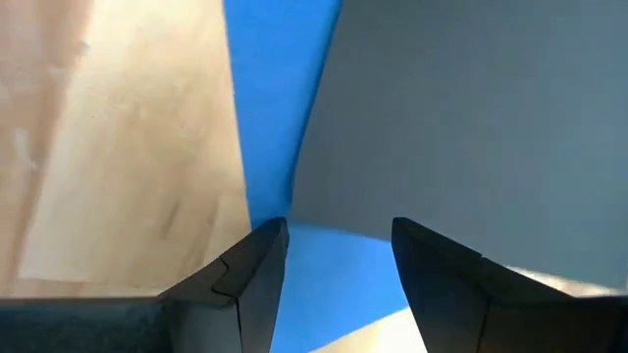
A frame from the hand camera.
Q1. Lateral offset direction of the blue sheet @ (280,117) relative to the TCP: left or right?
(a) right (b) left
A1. (b)

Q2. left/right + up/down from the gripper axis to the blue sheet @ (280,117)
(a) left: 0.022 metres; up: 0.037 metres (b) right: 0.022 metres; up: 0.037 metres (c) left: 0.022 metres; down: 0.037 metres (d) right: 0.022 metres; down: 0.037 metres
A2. (a)

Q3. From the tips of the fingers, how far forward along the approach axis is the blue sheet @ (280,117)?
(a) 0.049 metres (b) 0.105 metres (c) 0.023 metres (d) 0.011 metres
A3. (d)

